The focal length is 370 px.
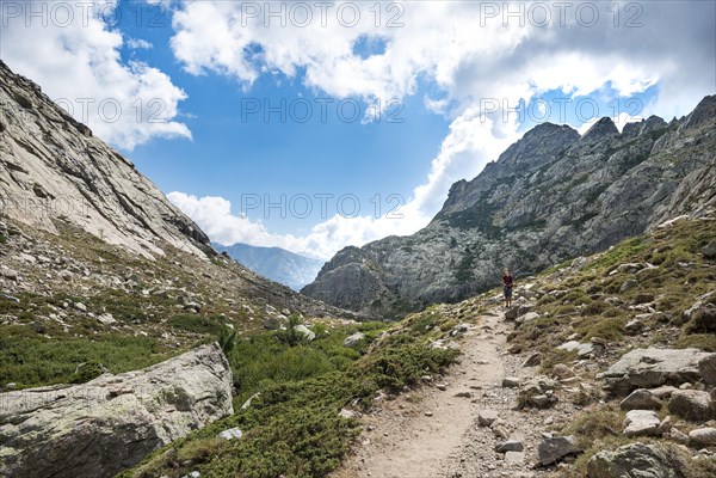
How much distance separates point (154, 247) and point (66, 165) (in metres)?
20.5

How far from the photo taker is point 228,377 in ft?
58.5

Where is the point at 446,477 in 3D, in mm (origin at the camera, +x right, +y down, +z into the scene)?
(1858, 4976, 7645)

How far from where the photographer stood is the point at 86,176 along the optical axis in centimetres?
6412

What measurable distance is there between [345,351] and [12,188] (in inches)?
1808

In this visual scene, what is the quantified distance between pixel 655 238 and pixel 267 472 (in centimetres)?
3215

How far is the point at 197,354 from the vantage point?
55.7 feet

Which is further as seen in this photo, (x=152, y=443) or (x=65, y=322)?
(x=65, y=322)

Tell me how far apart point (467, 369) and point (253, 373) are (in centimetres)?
1173

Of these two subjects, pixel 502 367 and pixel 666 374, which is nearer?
pixel 666 374

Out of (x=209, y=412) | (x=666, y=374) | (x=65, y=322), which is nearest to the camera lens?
(x=666, y=374)

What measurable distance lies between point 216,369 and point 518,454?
535 inches

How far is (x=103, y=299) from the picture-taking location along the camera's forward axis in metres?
30.0

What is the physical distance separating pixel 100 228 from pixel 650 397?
62.5 metres

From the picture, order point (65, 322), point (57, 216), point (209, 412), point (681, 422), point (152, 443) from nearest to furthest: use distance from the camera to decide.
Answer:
point (681, 422) < point (152, 443) < point (209, 412) < point (65, 322) < point (57, 216)

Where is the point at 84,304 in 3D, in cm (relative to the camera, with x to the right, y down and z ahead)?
(-2069, 491, 2762)

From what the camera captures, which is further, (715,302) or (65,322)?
(65,322)

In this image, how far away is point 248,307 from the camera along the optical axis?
4556 cm

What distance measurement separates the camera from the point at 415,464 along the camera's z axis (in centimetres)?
836

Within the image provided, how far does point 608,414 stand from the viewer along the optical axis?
7980mm

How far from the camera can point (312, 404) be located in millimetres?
12250

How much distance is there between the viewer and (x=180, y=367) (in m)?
15.4

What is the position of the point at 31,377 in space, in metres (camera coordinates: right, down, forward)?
(-14.81, 6.25, 16.59)
